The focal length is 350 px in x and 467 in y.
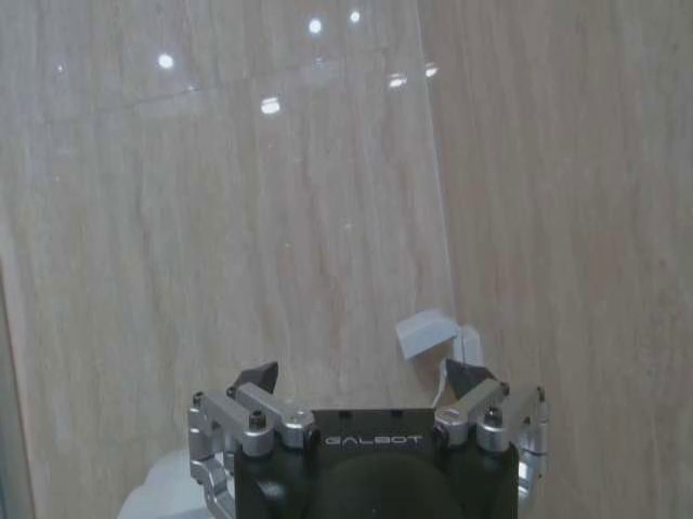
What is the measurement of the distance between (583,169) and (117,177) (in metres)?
0.924

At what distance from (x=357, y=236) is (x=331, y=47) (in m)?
0.342

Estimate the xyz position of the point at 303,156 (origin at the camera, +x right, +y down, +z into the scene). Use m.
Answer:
(-0.105, -0.198, 0.829)

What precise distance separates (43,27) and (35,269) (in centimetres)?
43.2

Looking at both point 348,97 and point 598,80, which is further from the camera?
point 348,97

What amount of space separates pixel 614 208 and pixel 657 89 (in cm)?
7.3

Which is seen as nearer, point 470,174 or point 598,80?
point 598,80

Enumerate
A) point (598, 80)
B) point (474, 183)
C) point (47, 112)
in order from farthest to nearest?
point (47, 112) > point (474, 183) > point (598, 80)

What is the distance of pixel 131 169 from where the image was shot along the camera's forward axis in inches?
32.37

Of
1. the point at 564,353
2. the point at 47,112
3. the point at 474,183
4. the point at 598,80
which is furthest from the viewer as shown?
the point at 47,112

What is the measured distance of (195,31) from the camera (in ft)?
2.663

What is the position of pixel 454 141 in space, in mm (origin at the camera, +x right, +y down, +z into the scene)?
(208, -184, 674)

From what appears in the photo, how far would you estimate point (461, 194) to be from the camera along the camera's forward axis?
2.179 feet

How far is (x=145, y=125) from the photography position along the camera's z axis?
0.817 meters

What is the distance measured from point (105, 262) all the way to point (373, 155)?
0.670m

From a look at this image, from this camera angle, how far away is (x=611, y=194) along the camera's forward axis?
282 millimetres

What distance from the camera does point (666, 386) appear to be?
0.247m

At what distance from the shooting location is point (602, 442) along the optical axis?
323mm

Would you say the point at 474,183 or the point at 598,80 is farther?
the point at 474,183

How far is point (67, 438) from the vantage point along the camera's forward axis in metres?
0.807

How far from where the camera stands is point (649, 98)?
239 mm

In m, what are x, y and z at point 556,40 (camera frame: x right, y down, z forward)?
(0.205, -0.166, 0.334)

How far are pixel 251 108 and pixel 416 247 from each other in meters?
0.462
